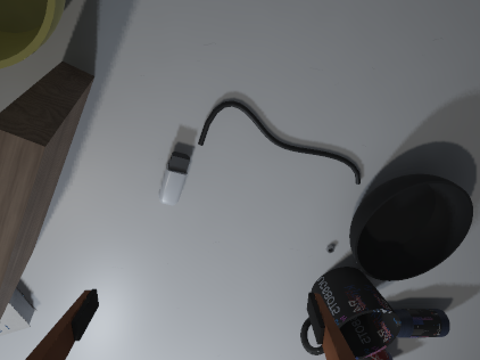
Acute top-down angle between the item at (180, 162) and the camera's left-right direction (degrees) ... 70 deg
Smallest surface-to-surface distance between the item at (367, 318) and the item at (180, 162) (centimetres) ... 23.7cm
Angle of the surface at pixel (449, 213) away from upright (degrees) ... 25 deg
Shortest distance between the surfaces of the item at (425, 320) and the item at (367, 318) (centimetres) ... 4.2cm
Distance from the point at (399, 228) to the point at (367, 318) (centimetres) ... 13.7cm
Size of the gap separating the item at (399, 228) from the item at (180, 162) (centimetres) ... 20.3cm
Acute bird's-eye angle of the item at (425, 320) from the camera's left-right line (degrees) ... 10 deg
